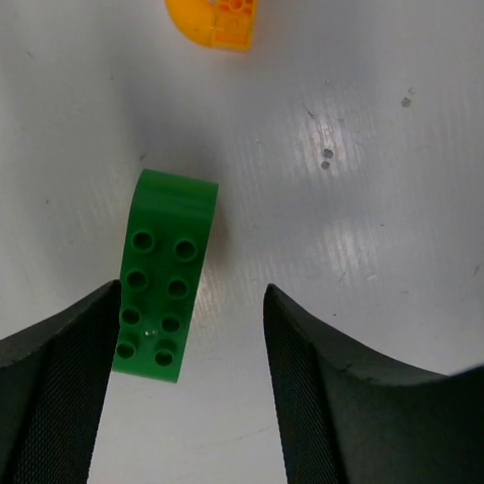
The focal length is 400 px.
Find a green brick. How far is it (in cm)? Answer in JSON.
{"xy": [172, 206], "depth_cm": 14.8}
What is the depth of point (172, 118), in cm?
17.4
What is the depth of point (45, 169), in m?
0.182
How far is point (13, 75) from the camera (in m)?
0.170
